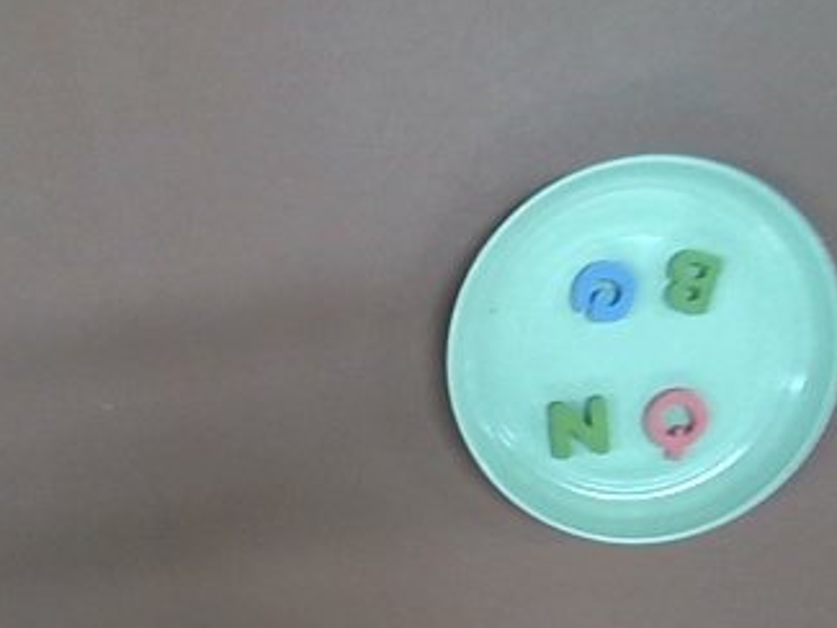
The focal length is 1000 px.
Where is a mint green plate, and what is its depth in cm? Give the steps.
Pixel: (650, 325)
Opposite edges: (503, 492), (789, 207)
Span in pixels = √((789 − 503)² + (492 − 207)²) = 404 px
Actual span ≈ 19.9 cm
Distance from the camera = focal length × actual span ÷ span in pixels = 1000 × 19.9 ÷ 404 = 49.3 cm
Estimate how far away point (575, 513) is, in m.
0.531
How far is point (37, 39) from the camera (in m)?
0.500
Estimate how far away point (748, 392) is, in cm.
52.4
